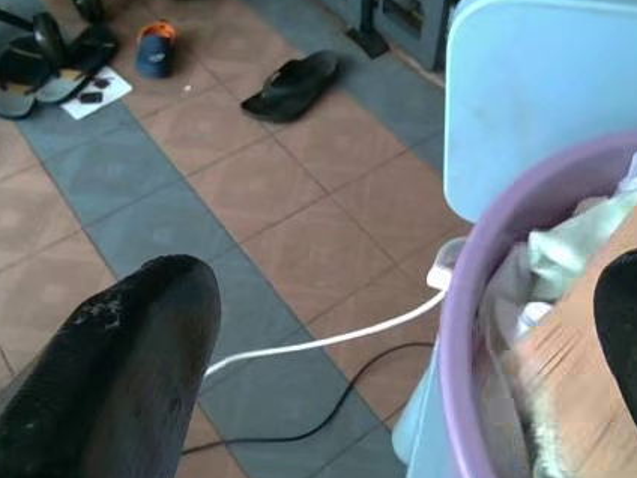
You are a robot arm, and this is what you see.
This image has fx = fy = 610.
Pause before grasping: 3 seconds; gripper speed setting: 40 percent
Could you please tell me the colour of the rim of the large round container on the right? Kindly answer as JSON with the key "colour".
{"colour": "purple"}

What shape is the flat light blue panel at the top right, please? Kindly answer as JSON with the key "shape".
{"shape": "rectangle with rounded corners"}

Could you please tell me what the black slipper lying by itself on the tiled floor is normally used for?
It is normally worn on the foot to protect it while walking.

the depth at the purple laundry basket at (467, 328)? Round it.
approximately 29 cm

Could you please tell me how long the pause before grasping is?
The pause before grasping is 3 seconds.

